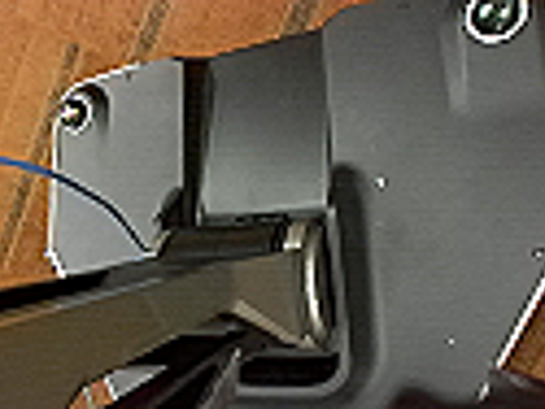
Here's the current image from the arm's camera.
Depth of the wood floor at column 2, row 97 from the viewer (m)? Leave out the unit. 1.033
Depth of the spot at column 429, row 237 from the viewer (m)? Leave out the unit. 0.378
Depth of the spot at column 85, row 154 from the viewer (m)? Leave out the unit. 0.573
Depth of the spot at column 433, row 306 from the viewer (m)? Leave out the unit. 0.370
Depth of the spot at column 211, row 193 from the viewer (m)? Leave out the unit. 0.517
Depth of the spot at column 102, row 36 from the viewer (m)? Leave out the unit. 0.906
